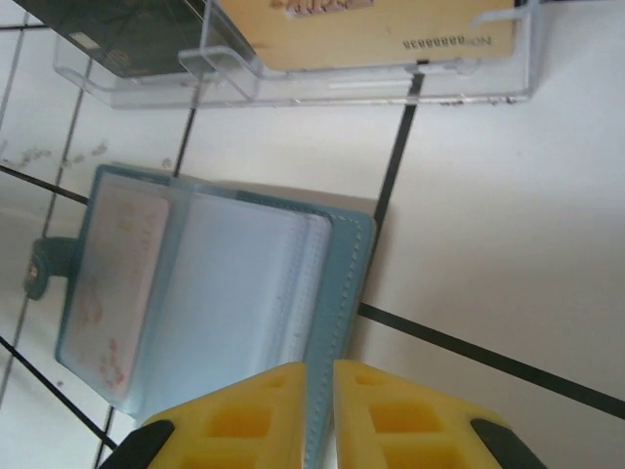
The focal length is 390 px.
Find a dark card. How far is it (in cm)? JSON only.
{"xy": [127, 29], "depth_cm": 15.4}
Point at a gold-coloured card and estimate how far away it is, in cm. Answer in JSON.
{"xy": [381, 24], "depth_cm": 11.1}
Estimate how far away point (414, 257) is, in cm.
11.5
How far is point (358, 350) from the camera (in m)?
0.121
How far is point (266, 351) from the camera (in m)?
0.127
